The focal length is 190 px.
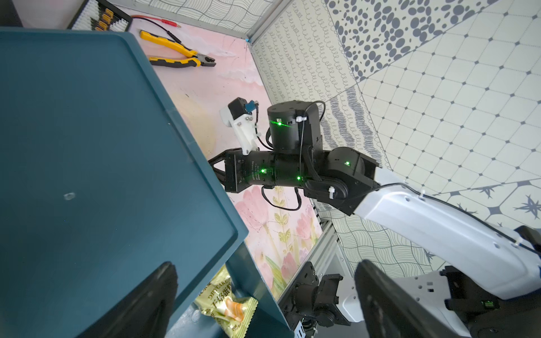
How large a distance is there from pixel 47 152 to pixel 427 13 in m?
0.681

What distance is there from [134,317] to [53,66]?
155 mm

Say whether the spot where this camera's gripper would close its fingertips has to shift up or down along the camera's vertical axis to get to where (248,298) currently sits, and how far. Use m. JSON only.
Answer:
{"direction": "down", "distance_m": 0.100}

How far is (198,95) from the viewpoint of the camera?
47.0 centimetres

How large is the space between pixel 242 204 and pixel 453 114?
550 mm

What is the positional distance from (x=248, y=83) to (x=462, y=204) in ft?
2.214

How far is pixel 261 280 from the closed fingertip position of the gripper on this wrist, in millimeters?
133

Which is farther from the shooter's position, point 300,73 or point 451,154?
point 300,73

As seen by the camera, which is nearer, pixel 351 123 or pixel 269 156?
pixel 269 156

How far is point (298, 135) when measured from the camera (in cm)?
26.1

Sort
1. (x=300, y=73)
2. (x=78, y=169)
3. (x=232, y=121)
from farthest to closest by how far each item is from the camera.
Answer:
(x=300, y=73) > (x=232, y=121) > (x=78, y=169)

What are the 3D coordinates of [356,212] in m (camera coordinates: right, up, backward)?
(0.122, -0.061, -0.260)

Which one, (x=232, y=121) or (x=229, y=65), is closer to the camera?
(x=232, y=121)

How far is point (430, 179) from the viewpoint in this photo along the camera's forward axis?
516 mm

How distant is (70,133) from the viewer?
121mm

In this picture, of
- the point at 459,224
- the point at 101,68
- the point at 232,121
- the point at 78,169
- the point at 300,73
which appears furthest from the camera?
the point at 300,73

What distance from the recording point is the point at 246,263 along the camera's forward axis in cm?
21.1

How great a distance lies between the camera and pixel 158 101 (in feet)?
0.545

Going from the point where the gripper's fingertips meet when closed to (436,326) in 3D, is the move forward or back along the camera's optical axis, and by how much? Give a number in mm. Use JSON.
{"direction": "back", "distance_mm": 37}

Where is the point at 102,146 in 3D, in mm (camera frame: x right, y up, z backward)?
(-114, 12, -131)

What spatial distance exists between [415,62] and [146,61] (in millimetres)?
589

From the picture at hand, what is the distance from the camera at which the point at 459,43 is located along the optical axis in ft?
1.378

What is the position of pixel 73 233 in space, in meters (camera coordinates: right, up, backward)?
(-0.113, -0.038, -0.111)

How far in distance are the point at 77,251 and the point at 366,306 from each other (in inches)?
6.25

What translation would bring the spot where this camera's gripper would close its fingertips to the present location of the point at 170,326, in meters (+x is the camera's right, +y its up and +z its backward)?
(-0.065, -0.052, -0.032)

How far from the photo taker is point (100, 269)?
11.5 centimetres

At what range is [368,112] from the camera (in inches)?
22.33
